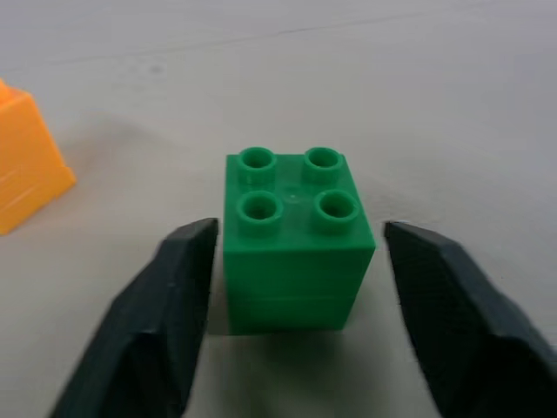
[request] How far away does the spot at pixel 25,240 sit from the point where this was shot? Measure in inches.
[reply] About 4.8in.
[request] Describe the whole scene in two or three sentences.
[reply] A green toy block with four round studs on top sits on a plain greyish surface, with a dark gripper finger on each side of it. Part of an orange block can be seen at the left edge of the view.
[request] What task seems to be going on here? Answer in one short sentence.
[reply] The gripper seems to be lining up to pick up a green toy block.
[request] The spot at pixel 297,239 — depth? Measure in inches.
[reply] About 3.0in.
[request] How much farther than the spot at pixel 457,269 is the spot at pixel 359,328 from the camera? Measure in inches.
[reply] About 1.2in.
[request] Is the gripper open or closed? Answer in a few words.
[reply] Open, around the block.
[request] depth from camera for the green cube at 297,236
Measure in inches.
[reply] About 3.0in.
